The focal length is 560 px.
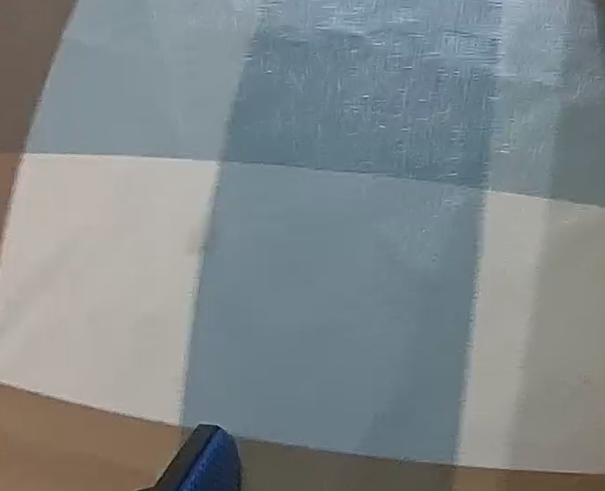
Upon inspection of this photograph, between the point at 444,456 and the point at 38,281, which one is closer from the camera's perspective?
the point at 444,456

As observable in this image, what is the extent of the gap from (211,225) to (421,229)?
0.161ft

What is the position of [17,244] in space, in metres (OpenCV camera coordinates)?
(-0.080, -0.002, 0.141)

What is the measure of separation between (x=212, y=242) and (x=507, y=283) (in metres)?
0.069

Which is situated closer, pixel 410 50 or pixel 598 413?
pixel 598 413

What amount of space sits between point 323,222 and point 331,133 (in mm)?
22

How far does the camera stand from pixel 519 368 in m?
0.113

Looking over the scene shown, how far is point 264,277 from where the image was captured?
0.416 ft

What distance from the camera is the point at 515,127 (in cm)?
12.5

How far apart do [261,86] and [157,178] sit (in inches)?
1.36

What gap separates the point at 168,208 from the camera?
0.441 ft

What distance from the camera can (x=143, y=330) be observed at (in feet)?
0.425

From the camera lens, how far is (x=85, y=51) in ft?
0.491

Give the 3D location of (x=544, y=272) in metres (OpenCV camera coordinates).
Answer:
(0.054, 0.006, 0.117)

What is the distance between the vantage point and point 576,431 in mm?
108

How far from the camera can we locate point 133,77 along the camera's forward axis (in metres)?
0.144

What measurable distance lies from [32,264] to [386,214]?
0.094 meters

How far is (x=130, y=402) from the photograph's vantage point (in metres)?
0.127

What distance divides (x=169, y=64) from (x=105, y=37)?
2.7 cm

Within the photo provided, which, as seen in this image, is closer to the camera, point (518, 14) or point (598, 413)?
point (598, 413)

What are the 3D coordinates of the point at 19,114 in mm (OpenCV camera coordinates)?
(-87, -40, 150)
